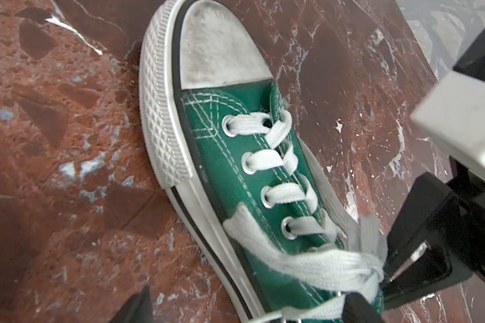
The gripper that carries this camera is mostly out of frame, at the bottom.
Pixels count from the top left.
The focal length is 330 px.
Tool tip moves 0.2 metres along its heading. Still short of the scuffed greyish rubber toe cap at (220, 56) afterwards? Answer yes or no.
No.
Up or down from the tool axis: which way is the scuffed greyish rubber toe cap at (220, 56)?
up
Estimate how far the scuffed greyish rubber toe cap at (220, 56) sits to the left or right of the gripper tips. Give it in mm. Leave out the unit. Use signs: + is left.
+11
